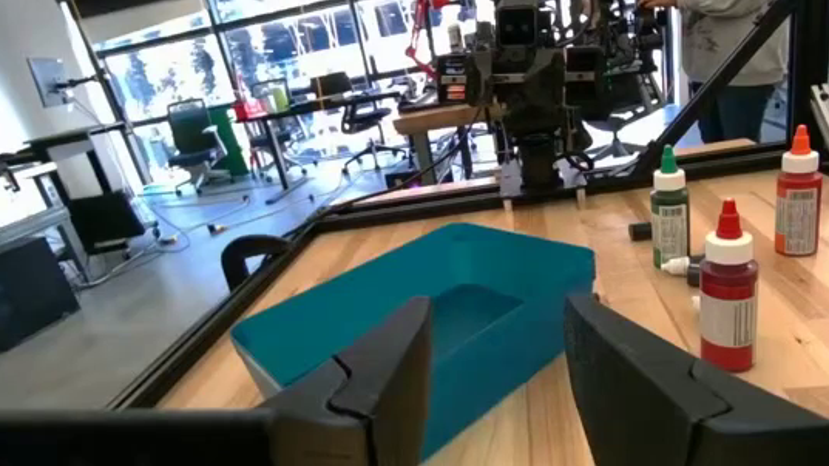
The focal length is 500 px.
- Of the two upright gridlines in a rule-of-thirds overlay, which one, left or right, is closer to the white cap at (797, 164)?
- Right
- If the image is covered over from the top downward, is the red bottle at (727, 280) hidden before the white cap at (797, 164)?
- No
- Sliding the red bottle at (727, 280) straight sideways out of the frame, which way is the longer trip, left or right?
- Left
- Counting pixel columns from the left edge, does the red bottle at (727, 280) come before the middle column?
- No
